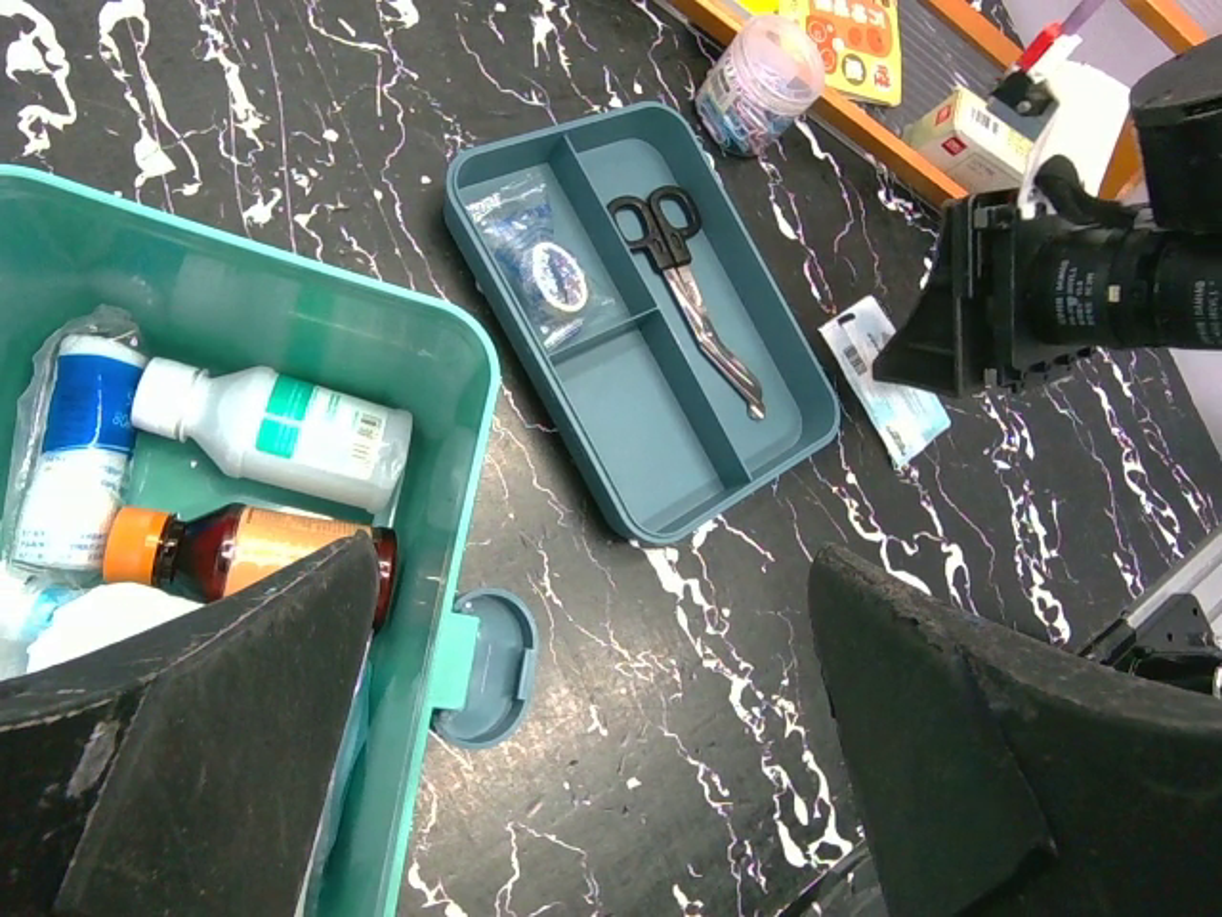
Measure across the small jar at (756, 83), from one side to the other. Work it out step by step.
True size ≈ 5.7 cm
Edge pixels: (723, 50), (794, 121)
Size in pixels = √((794 − 723)² + (121 − 50)²) = 100 px
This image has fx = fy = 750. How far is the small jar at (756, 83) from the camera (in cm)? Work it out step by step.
Distance = focal length × true size / size in pixels = 750 × 5.7 / 100 = 42.8 cm
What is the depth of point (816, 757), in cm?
40.0
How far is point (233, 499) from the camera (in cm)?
31.0
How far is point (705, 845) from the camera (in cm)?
36.5
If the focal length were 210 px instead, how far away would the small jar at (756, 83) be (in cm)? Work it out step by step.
Distance = focal length × true size / size in pixels = 210 × 5.7 / 100 = 12.0 cm
